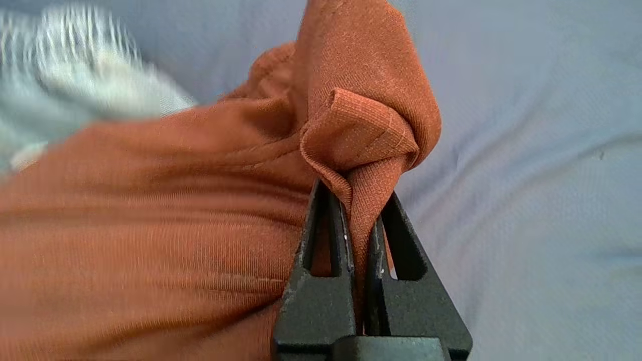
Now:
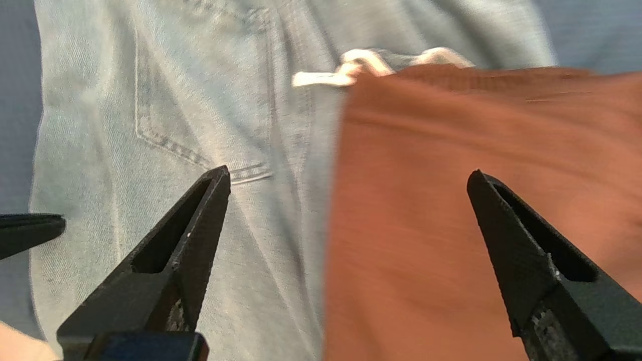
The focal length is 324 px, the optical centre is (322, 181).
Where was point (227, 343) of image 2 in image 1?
out of view
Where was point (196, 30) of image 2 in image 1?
out of view
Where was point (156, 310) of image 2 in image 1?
on the gripper
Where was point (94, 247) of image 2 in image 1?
out of view
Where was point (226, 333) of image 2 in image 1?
out of view
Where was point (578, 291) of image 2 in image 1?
on the gripper
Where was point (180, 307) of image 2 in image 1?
on the gripper
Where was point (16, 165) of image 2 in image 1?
out of view
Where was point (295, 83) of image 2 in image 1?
out of view
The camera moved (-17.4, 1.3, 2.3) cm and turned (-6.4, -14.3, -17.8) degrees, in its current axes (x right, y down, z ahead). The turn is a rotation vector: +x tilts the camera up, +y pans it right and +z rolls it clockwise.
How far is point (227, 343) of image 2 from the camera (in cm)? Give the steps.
Match in image 1: out of view, so can't triangulate
Depth by eye: about 24.4 cm
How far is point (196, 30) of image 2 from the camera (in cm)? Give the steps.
Match in image 1: out of view, so can't triangulate
Depth by eye: about 21.0 cm
